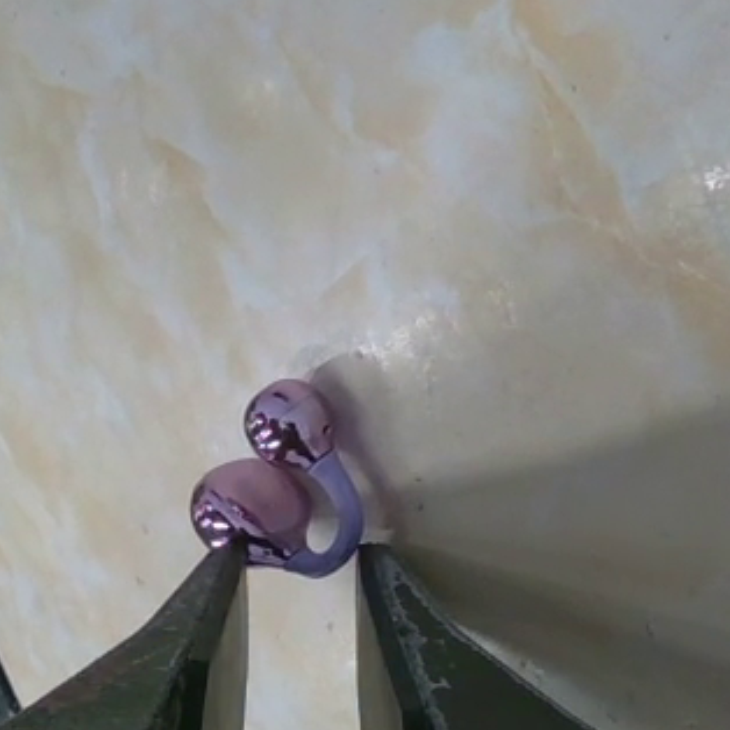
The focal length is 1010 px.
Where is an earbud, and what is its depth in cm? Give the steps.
Position in the image: (252, 501)
Edges: (249, 559), (331, 432)
Span in the image = √((331 - 249)² + (559 - 432)²) = 151 px
Real span ≈ 2.2 cm
Depth = focal length · real span / span in the image = 1010 · 2.2 / 151 = 14.7 cm
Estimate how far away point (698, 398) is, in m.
0.104
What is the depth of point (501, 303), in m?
0.119
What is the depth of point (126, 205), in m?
0.169
